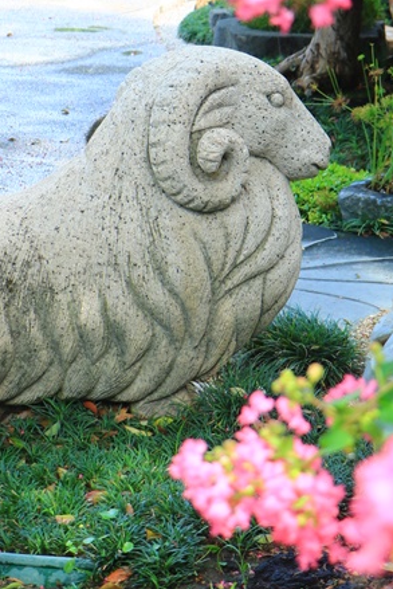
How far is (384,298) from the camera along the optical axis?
5.28 metres

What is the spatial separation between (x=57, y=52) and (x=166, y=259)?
330 inches

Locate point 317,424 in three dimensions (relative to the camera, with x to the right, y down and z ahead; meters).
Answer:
(0.37, 0.40, 4.16)

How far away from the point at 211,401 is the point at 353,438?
10.0 feet

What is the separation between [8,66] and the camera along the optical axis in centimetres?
1146

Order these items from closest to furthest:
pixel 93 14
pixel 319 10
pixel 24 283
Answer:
pixel 319 10 < pixel 24 283 < pixel 93 14

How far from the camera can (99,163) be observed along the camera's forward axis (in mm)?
4175

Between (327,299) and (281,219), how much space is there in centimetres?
108

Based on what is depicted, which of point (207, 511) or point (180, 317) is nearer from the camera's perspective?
point (207, 511)

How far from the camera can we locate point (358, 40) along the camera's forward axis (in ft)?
27.3

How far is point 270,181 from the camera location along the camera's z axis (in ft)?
13.8

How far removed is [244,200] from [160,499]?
981mm

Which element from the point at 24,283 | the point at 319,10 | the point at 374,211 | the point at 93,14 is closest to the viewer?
the point at 319,10

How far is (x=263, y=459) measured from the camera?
1.28 meters

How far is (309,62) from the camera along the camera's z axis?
28.4 ft

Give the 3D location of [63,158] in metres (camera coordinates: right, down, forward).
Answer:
(-0.83, -0.84, 8.37)

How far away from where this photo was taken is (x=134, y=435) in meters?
4.16

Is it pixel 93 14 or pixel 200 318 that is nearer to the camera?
pixel 200 318

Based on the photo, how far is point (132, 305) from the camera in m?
4.11

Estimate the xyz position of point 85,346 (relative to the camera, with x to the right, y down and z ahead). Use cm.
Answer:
(-34, 16, 414)

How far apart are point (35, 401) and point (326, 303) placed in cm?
139

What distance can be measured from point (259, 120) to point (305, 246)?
6.50ft
